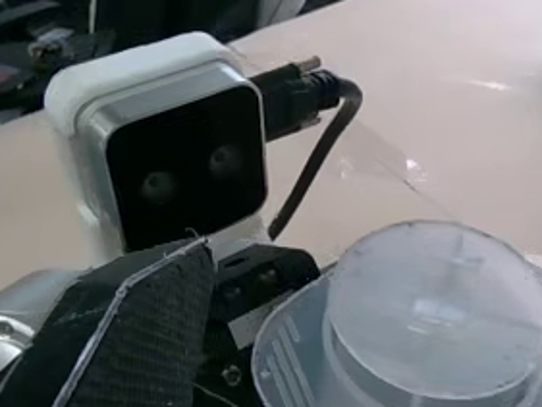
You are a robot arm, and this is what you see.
- the syringe seen at 411,394 observed depth (centimetres): 13.7
- more distant: the spot at pixel 471,355 or the spot at pixel 249,197: spot at pixel 249,197
- camera-to-spot at pixel 535,371 distance (centimetres): 14.2
- how much farther the spot at pixel 525,116 is than the spot at pixel 218,259 (centimetres): 35.7
- depth at the spot at pixel 249,336 (centimetres): 18.7
- distance camera to the spot at pixel 178,253 (centimetres): 9.4
